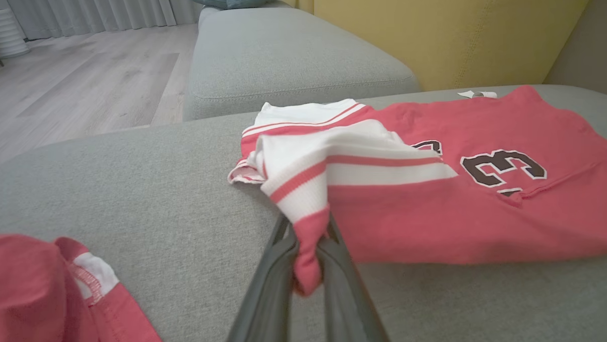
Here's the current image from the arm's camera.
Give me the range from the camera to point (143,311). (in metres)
It's roughly 0.137 metres from the lens.
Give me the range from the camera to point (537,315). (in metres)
It's roughly 0.133 metres from the lens.
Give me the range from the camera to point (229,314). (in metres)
It's roughly 0.137 metres from the lens.
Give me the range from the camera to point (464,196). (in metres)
It's roughly 0.136 metres from the lens.
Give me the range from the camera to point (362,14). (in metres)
It's roughly 0.890 metres from the lens.
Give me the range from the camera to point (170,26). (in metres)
It's roughly 2.912 metres from the lens.
